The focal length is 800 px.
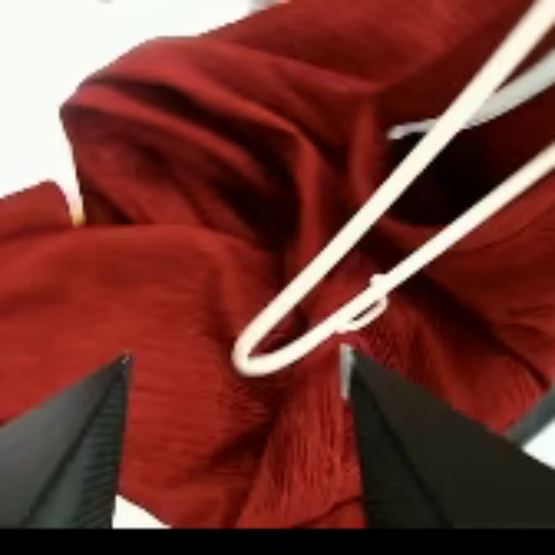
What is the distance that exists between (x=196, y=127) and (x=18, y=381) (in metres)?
0.142

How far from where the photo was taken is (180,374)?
35.8 cm

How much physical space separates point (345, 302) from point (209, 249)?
0.216 feet

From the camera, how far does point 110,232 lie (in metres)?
0.359

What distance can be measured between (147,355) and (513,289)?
0.554 feet

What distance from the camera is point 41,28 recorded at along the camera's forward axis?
39.2 centimetres

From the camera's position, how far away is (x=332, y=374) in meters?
0.346

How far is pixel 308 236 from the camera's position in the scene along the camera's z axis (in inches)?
14.25

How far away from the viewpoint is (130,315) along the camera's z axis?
1.182ft

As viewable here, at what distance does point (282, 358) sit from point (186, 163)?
0.103 metres

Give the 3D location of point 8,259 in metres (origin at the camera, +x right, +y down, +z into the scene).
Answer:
(-0.120, -0.008, 0.348)

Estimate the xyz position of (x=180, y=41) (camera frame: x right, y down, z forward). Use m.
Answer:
(-0.046, -0.112, 0.372)

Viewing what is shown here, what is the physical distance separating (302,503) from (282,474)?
15 millimetres

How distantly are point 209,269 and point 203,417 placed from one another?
0.067 meters

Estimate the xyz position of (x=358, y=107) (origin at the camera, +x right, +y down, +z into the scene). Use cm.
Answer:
(3.7, -7.9, 37.0)

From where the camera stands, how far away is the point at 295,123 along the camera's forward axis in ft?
1.222

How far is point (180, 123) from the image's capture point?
0.370 m

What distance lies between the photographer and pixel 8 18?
0.388m
